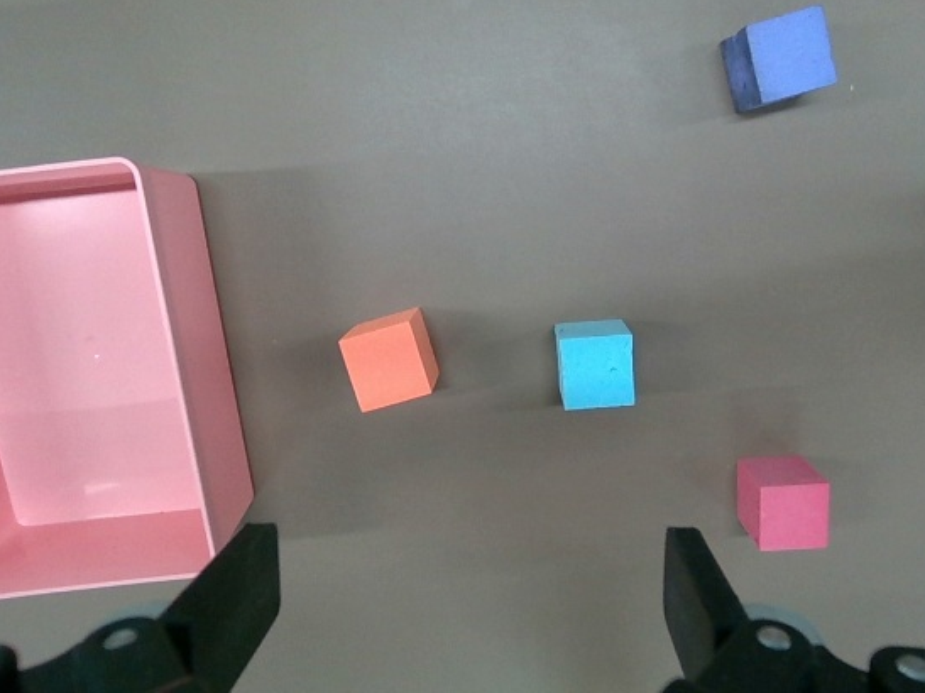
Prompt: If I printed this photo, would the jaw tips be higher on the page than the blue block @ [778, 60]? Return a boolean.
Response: false

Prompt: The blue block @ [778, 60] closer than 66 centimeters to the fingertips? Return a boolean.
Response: true

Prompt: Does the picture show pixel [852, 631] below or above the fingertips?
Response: below

